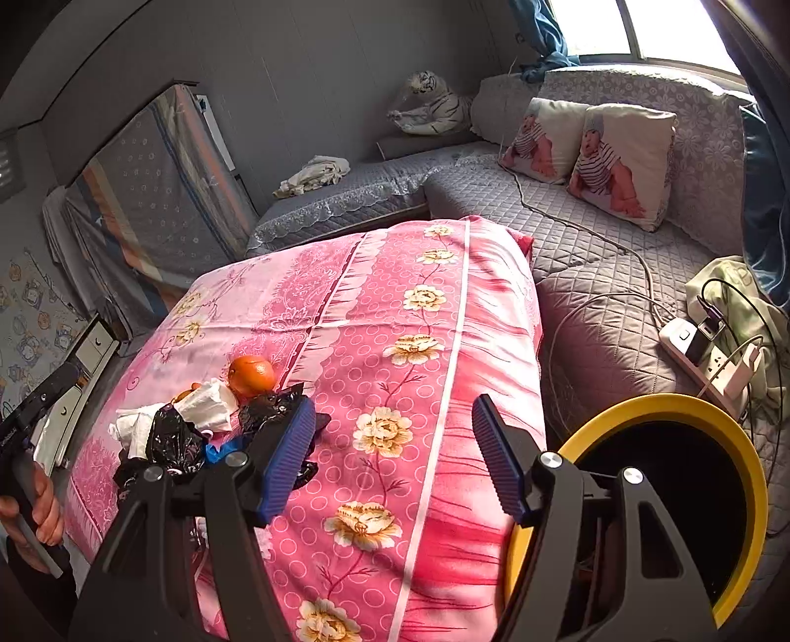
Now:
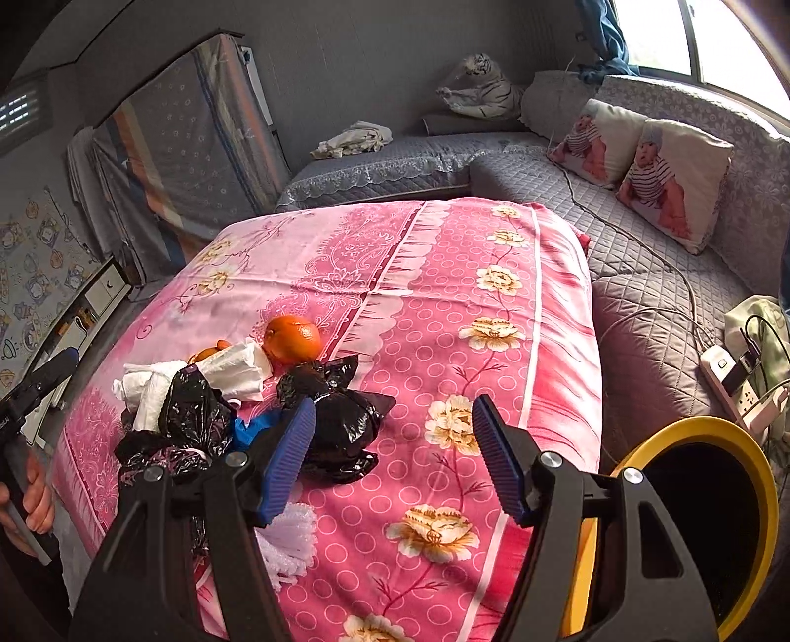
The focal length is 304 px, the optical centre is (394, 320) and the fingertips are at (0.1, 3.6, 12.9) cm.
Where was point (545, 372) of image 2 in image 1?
[465, 376]
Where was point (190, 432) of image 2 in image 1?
[169, 456]
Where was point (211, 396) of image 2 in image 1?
[185, 428]
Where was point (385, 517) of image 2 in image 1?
[323, 513]
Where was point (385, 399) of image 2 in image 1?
[323, 417]
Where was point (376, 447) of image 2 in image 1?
[317, 457]
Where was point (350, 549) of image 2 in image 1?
[298, 542]
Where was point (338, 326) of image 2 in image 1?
[289, 359]
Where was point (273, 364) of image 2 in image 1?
[239, 398]
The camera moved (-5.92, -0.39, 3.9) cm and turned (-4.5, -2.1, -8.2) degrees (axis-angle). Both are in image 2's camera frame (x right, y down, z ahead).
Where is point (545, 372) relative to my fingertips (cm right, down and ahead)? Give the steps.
In image 1: (465, 376)
Lens distortion: too large to triangulate
Estimated depth ≈ 23.0 cm
Right of the camera ≈ 12.7 cm
Down from the camera ≈ 4.3 cm
Offset = (right, down, depth) - fingertips = (12.7, 4.3, 23.0) - (0.1, 3.6, 12.9) = (12.6, 0.7, 10.1) cm
Would closing now pinch that exact spot? no
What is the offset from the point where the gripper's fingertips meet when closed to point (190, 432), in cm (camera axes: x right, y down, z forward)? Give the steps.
In image 1: (169, 456)
Lens distortion: too large to triangulate
Estimated depth ≈ 16.6 cm
Right of the camera ≈ -14.2 cm
Down from the camera ≈ 7.8 cm
Offset = (right, down, depth) - fingertips = (-14.2, 7.8, 16.6) - (0.1, 3.6, 12.9) = (-14.3, 4.2, 3.7) cm
Would closing now pinch that exact spot? no
